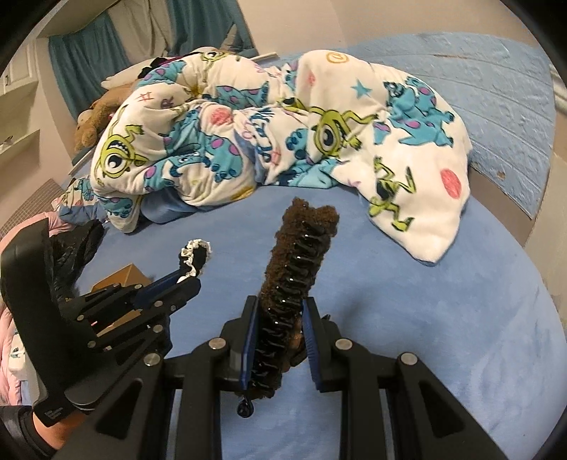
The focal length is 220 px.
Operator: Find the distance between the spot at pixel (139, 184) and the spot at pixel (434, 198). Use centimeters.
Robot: About 71.1cm.
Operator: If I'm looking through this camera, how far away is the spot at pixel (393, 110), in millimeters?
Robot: About 426mm.
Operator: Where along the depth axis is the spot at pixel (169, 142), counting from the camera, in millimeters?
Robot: About 539mm from the camera.
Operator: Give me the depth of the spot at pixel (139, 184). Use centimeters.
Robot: 52.6cm, roughly.
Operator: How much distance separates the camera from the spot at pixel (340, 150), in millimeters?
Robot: It's 544mm away.
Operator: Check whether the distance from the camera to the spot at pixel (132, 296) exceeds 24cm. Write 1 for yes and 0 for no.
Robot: 0
